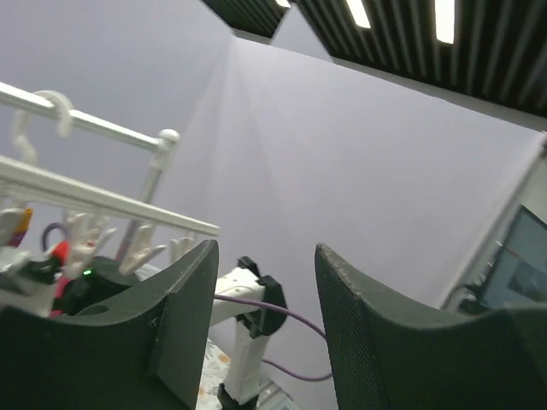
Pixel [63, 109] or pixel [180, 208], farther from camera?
pixel [180, 208]

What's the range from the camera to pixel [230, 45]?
1.22 m

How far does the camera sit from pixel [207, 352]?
1.02 m

